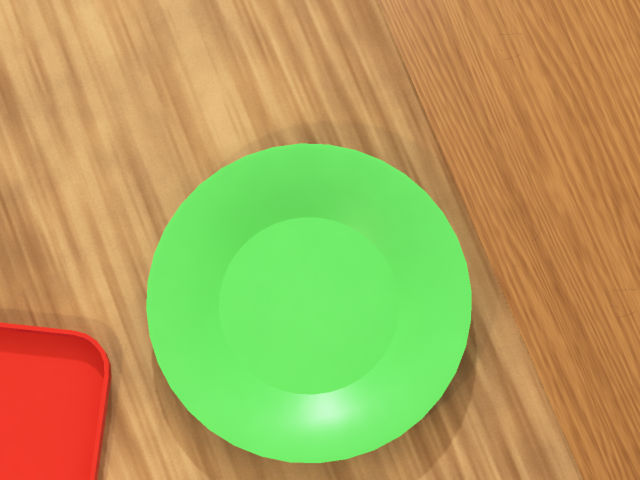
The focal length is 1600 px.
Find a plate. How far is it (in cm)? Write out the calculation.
Location: (309, 303)
Endpoints: (146, 303), (470, 303)
Size in pixels = 470 - 146 = 324 px
True size: about 16.2 cm
Distance = focal length * true size / size in pixels = 1600 * 16.2 / 324 = 80.0 cm
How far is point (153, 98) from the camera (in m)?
0.843
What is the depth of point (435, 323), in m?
0.805
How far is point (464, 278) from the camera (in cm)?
80.5
